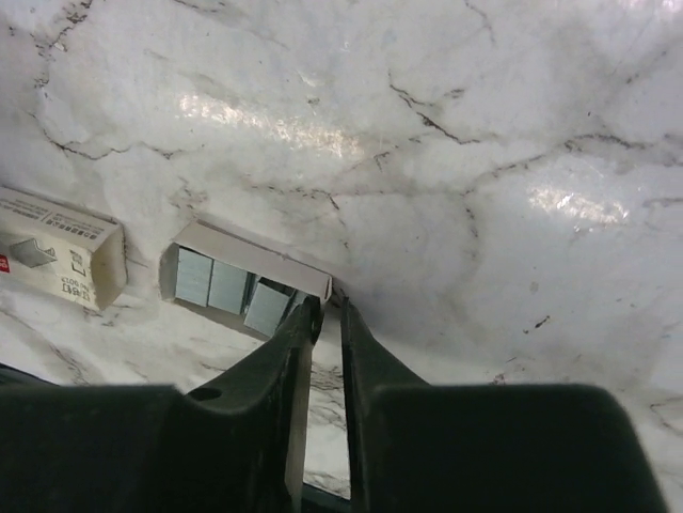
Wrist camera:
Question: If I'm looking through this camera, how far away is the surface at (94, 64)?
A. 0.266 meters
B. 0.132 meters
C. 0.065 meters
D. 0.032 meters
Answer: B

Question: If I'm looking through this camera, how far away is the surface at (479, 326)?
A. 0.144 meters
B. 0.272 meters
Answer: A

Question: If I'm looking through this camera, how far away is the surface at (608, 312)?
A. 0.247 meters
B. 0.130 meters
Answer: B

